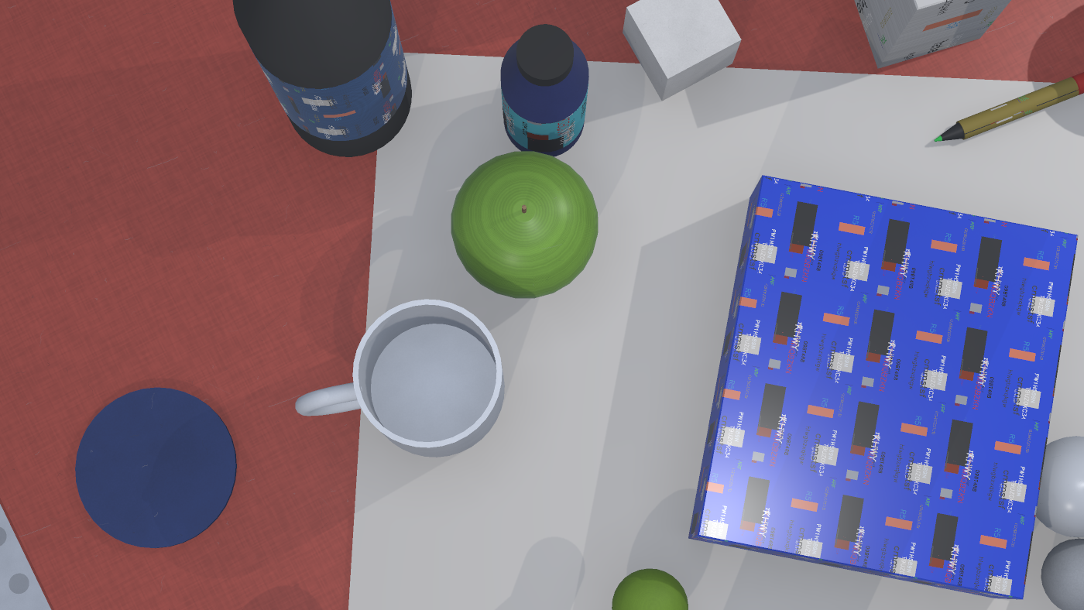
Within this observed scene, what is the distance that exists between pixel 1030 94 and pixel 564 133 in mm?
281

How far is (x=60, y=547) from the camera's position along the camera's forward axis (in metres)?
1.034

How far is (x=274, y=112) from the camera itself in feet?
3.522

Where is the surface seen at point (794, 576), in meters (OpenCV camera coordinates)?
(0.145, 0.156, 1.030)

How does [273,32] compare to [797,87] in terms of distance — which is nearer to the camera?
[273,32]

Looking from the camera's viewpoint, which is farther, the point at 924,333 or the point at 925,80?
the point at 925,80

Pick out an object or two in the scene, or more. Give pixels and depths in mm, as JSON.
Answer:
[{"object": "box", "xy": [885, 388], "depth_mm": 984}, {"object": "block", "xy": [680, 41], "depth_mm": 1028}]

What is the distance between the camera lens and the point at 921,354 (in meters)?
0.987

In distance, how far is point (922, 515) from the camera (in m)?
0.974

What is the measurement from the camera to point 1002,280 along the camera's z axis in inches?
39.12

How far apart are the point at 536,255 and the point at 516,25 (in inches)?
6.74

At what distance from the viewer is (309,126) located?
1.007 metres

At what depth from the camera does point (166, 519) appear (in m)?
1.033

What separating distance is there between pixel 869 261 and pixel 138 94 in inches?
17.42

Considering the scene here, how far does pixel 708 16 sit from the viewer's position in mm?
1030

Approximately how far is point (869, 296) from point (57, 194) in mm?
478

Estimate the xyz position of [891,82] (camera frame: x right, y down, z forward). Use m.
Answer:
(0.209, -0.133, 1.074)
